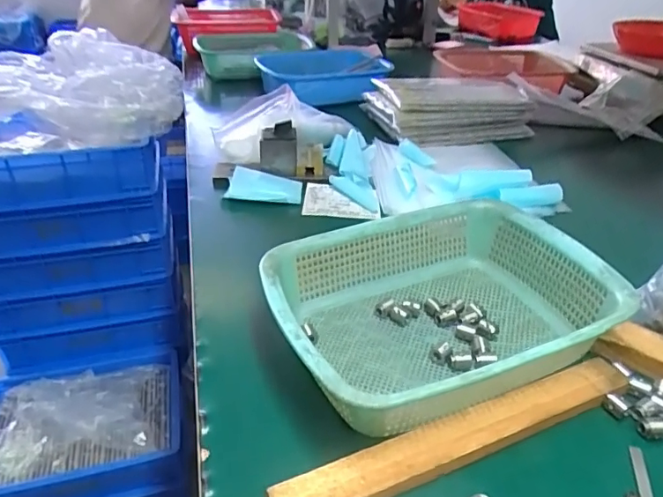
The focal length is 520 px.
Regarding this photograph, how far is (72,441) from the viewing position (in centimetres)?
103.1

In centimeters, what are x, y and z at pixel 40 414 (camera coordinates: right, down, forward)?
(-59.6, 34.0, 106.0)

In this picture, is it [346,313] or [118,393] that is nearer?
[346,313]

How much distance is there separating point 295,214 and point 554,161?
609 mm

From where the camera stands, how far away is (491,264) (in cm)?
58.9

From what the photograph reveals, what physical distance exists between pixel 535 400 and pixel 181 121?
95.0 cm

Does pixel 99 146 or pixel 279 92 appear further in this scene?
pixel 99 146

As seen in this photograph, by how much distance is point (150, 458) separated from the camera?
101.4cm

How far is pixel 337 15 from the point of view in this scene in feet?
4.96

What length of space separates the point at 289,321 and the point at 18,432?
91.8 centimetres

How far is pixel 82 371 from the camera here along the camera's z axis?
3.887ft

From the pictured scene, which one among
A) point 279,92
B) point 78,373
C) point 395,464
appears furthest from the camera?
point 78,373

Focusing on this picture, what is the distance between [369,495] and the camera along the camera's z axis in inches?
14.07

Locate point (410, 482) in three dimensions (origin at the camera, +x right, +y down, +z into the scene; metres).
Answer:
(0.056, 0.167, 0.370)

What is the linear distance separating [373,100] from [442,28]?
29.15 inches

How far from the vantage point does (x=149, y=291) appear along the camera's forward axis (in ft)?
3.77

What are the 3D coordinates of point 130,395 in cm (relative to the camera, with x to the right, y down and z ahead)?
(-43.7, 31.8, 112.3)

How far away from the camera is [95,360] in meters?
1.19

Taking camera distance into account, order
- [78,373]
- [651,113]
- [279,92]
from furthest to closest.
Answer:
[78,373] > [651,113] > [279,92]

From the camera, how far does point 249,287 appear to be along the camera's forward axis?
800 mm

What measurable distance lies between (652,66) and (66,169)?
1159 millimetres

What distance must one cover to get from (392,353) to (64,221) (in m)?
0.79
